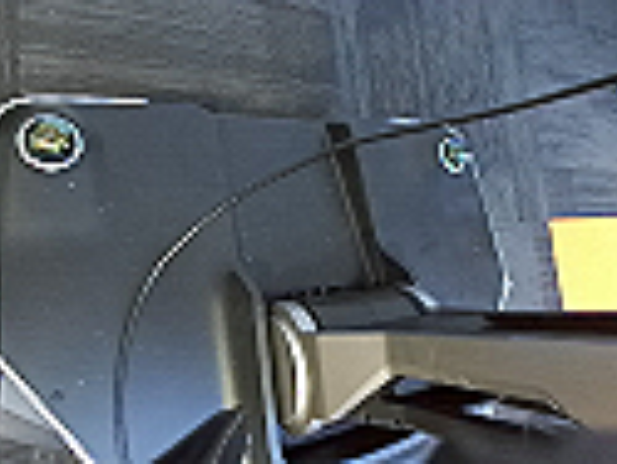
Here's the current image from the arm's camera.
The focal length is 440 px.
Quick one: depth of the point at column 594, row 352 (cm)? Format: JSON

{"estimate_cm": 20.2}

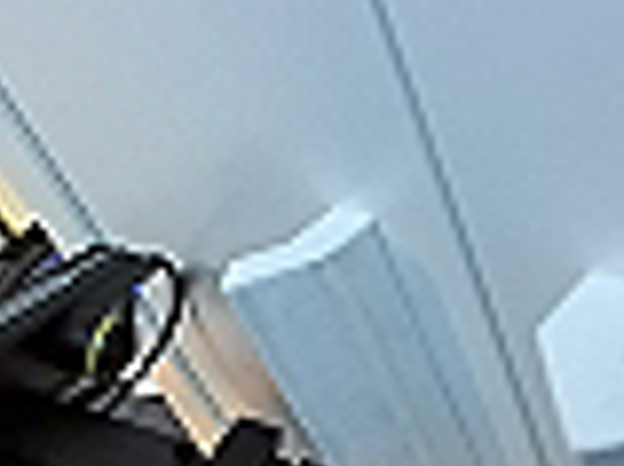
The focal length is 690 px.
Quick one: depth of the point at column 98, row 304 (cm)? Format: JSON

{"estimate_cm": 19.0}

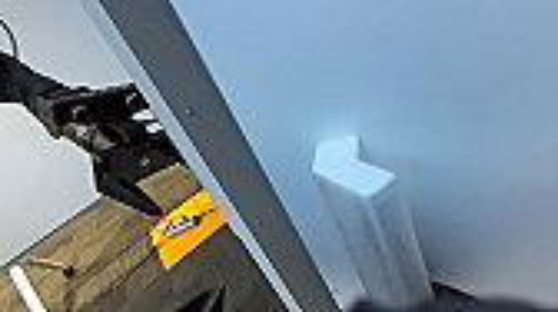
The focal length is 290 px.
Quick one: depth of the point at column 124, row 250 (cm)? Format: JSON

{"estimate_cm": 217.6}

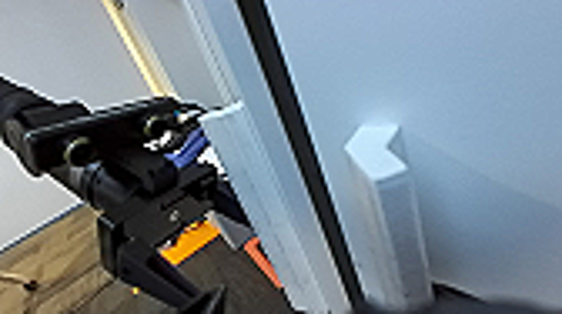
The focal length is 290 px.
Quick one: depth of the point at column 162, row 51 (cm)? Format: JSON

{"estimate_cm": 165.3}

